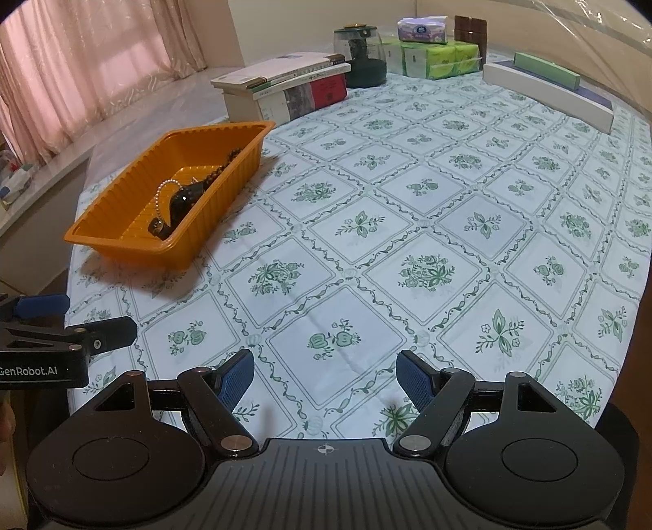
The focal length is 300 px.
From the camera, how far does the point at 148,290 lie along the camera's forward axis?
0.292 meters

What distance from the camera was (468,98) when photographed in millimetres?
512

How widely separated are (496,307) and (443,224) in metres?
0.107

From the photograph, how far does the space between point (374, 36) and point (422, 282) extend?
0.635m

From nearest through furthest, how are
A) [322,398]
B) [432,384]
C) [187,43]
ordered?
1. [432,384]
2. [322,398]
3. [187,43]

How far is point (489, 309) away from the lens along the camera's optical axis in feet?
0.740

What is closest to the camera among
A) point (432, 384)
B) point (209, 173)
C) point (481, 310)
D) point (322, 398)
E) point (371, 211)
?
point (432, 384)

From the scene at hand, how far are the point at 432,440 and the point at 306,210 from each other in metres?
0.306

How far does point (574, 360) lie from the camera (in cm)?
18.2

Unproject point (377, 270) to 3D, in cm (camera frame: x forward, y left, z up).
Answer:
(26.7, -4.6, 1.1)

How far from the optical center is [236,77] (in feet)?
1.605

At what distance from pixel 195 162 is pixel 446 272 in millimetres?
427

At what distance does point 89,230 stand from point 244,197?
22.4 cm

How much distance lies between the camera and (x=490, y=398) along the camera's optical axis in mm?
79

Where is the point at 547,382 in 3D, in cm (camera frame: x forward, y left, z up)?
(17.8, -17.0, -7.6)

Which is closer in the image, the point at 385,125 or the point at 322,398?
the point at 322,398

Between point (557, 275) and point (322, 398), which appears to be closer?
point (322, 398)

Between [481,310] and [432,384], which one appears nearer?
[432,384]

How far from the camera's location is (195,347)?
24.4 cm

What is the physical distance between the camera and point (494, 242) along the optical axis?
0.882 feet

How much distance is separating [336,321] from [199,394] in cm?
17.0

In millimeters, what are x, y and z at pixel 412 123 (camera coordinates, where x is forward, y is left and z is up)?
(452, -146, 268)

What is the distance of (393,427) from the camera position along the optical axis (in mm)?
181
